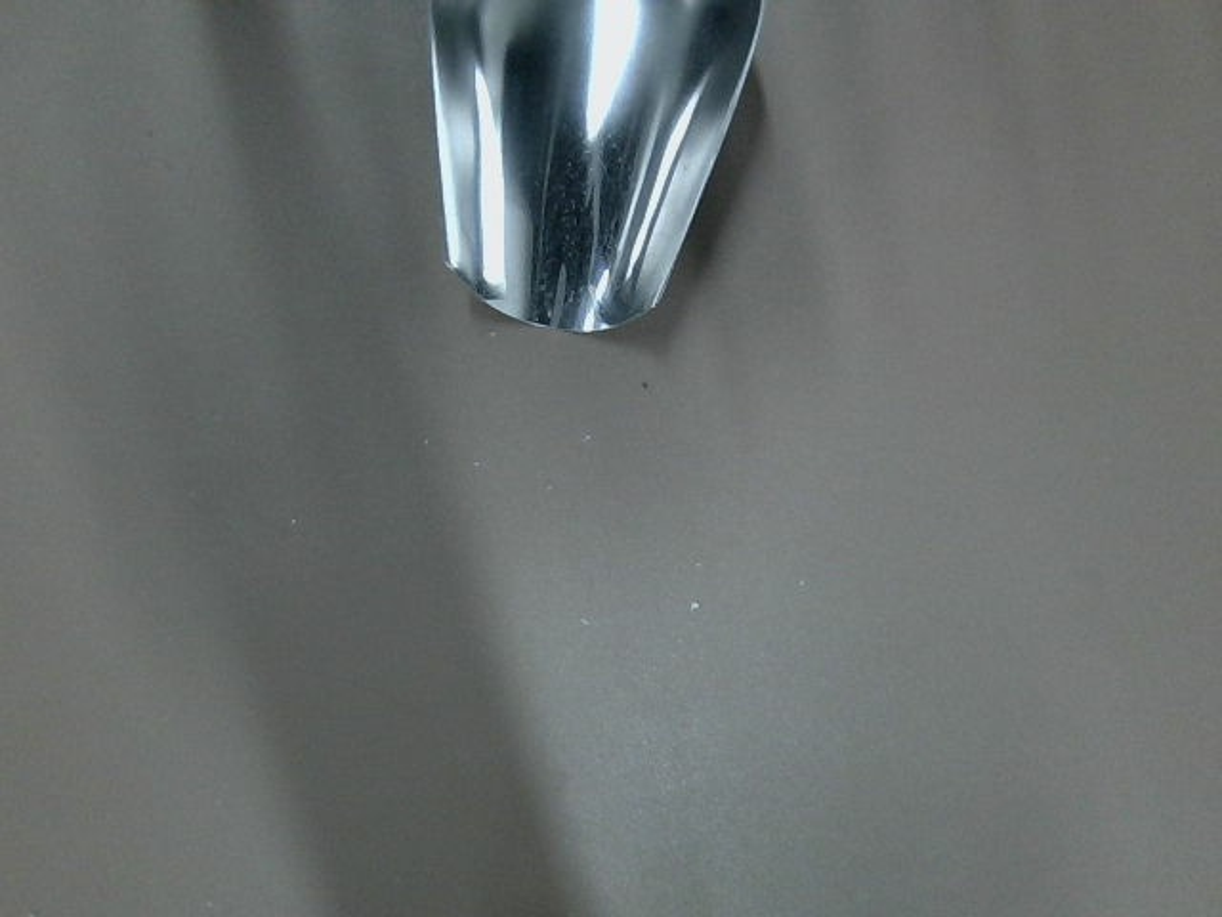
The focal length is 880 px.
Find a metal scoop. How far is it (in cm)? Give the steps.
Location: (583, 109)
Edge pixels: (442, 166), (713, 166)
Apparent size = 713 - 442 = 271 px
Physical size: about 8.4 cm
Depth = focal length * physical size / apparent size = 880 * 8.4 / 271 = 27.3 cm
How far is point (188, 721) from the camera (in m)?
0.32
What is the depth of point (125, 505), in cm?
30.9
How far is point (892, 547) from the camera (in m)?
0.31
